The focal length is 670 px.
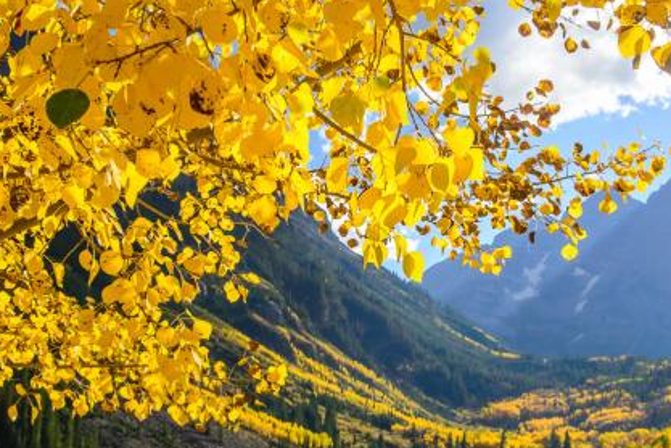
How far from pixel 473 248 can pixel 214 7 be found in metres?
4.38

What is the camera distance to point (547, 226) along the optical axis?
17.6 ft

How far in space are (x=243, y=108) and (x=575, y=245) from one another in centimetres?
450

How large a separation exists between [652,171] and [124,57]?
422 cm

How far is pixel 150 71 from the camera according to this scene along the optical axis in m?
1.52

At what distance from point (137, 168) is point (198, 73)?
58 centimetres

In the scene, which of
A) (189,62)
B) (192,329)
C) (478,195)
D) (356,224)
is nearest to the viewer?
(189,62)

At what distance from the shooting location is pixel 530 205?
4.98 m

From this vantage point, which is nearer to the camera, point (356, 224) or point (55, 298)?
point (356, 224)

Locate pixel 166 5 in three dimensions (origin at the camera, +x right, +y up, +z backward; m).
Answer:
(-0.38, 0.49, -1.57)

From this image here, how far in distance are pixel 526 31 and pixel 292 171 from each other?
2.14m

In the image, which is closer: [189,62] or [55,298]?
[189,62]

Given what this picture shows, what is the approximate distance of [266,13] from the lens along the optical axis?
179 cm

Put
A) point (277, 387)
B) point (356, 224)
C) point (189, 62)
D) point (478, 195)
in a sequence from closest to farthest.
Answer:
1. point (189, 62)
2. point (356, 224)
3. point (478, 195)
4. point (277, 387)

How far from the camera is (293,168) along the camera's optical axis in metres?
2.89

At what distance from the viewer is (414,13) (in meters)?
1.84

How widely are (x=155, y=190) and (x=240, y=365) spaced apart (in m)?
1.73

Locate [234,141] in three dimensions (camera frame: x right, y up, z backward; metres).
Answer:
(-0.27, 0.22, -1.81)

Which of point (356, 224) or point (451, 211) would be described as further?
point (451, 211)

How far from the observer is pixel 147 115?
5.13 feet

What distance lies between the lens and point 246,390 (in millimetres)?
6003

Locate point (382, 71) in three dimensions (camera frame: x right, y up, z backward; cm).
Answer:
(15, 48, -215)

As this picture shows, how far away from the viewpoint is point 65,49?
1579mm
